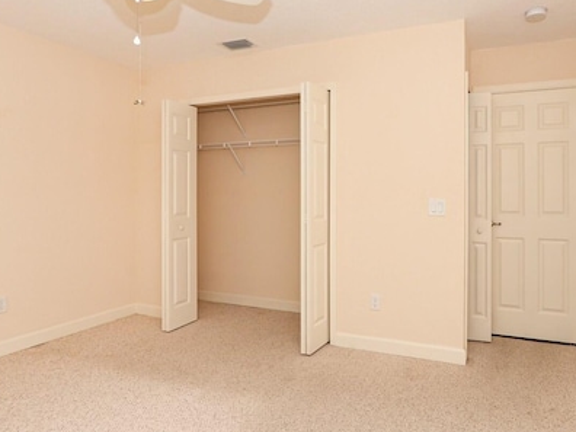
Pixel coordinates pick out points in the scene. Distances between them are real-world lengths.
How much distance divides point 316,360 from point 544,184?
7.61 ft

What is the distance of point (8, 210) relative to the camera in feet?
11.6

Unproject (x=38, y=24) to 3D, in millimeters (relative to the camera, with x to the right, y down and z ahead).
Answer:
(-1841, -1435, 3397)

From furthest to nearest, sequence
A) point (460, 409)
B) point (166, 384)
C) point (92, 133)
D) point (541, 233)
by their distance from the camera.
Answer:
point (92, 133), point (541, 233), point (166, 384), point (460, 409)

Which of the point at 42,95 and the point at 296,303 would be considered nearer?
the point at 42,95

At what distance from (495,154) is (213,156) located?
287cm

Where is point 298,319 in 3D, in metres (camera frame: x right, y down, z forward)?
(0.12, 0.98, 4.18)

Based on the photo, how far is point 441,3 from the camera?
2.73 metres

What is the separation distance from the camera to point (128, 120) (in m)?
4.53

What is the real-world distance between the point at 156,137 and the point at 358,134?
7.17ft

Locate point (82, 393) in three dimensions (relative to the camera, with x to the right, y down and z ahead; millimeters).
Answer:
(-1222, 1064, 2772)

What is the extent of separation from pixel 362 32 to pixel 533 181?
6.06 ft

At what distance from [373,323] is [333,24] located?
7.50 ft

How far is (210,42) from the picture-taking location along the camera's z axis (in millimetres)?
3672

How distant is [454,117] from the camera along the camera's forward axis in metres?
3.00

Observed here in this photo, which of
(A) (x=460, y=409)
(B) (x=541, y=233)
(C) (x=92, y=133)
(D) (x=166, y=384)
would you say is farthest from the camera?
(C) (x=92, y=133)

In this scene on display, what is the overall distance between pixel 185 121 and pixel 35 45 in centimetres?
126

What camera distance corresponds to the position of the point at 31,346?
3648mm

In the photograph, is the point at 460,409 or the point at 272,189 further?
the point at 272,189

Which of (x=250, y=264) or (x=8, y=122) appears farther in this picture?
(x=250, y=264)

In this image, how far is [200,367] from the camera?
3113mm

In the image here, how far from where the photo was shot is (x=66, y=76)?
391 cm

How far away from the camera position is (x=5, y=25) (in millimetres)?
3444
